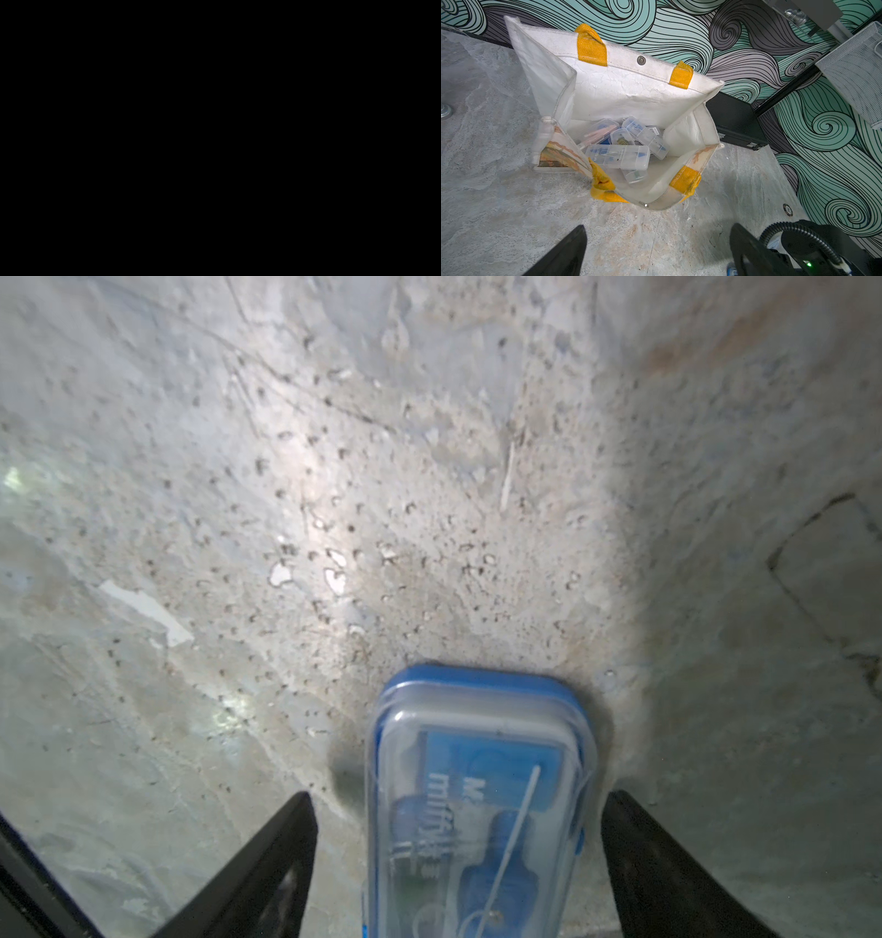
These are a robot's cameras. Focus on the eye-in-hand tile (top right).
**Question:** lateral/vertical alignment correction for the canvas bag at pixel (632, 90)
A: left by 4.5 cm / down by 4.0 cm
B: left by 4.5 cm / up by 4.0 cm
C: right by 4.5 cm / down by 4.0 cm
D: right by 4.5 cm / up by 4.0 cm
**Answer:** B

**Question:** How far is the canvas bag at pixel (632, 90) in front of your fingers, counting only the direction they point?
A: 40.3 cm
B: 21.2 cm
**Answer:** B

